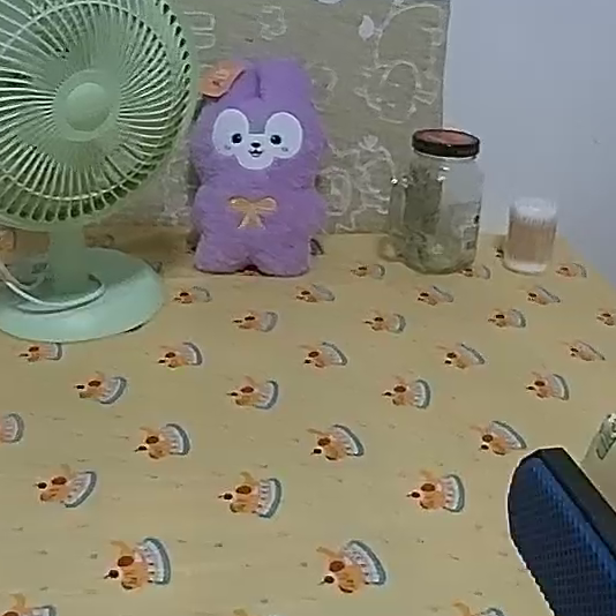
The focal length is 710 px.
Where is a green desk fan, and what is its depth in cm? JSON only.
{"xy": [59, 70], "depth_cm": 48.7}
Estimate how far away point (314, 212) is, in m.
0.717
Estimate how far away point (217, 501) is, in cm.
41.3
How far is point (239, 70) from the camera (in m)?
0.738
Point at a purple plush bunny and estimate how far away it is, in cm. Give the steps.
Location: (257, 144)
Endpoints: (258, 60), (258, 269)
Span in the image = 269 − 60 = 209 px
Real span ≈ 22.1 cm
Depth = focal length × real span ÷ span in the image = 710 × 22.1 ÷ 209 = 75.1 cm
